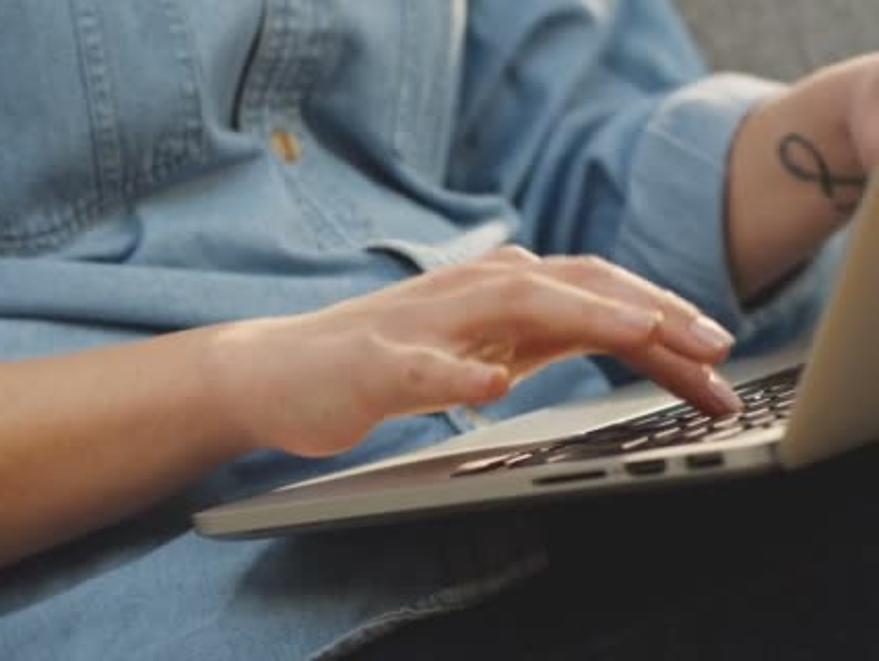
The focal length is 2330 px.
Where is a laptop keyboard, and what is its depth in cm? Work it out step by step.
Location: (655, 428)
Endpoints: (452, 474), (795, 395)
Apparent size = √((795 − 452)² + (474 − 395)²) = 352 px
Real size ≈ 11.5 cm
Distance = focal length × real size / apparent size = 2330 × 11.5 / 352 = 76.1 cm
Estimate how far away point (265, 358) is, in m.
0.816
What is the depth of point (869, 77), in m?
0.989
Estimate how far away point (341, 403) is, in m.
0.792
